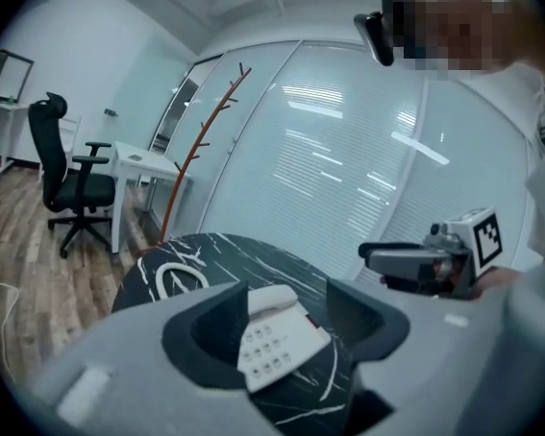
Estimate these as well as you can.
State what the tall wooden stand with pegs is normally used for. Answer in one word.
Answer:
Hanging
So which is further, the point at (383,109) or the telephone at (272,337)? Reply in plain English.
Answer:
The point at (383,109).
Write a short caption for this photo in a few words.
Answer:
Gripper over a telephone in an office
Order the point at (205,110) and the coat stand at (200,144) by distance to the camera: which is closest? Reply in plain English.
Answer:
The coat stand at (200,144) is closest.
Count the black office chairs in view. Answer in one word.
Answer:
One
